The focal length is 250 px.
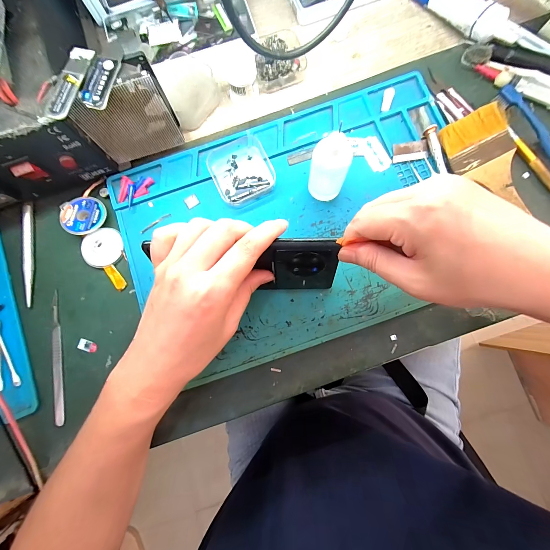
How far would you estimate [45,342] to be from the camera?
26.4 cm

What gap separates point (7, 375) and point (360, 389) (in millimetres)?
518

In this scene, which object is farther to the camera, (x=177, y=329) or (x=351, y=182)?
(x=351, y=182)

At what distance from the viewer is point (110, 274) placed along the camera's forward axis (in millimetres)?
272

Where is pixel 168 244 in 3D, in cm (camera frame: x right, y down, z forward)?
(-8.0, -2.3, 18.9)

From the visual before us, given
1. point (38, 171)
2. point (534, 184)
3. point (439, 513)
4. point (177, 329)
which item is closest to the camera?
point (177, 329)

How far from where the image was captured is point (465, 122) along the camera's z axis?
10.28 inches

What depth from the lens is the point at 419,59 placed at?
29.6cm

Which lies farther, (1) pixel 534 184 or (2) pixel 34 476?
(1) pixel 534 184

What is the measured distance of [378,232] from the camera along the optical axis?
16.3 centimetres

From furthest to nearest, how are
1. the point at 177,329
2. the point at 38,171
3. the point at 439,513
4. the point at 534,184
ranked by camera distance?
the point at 534,184
the point at 38,171
the point at 439,513
the point at 177,329

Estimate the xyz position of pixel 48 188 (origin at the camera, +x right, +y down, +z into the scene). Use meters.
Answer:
(-0.249, -0.095, 0.276)

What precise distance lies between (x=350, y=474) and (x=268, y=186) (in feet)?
1.024

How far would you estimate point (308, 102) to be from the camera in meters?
0.295

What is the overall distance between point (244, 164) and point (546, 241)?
0.254m

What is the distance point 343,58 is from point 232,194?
0.722 ft

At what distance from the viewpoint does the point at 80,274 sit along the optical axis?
0.272 metres

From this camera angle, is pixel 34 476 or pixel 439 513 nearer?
pixel 439 513

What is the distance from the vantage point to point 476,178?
0.263 m

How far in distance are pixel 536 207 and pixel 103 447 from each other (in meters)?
0.459

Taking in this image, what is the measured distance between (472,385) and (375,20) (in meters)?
1.200

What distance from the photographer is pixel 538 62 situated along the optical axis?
0.281 meters

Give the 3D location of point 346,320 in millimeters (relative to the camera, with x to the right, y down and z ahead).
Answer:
(73, 47, 256)
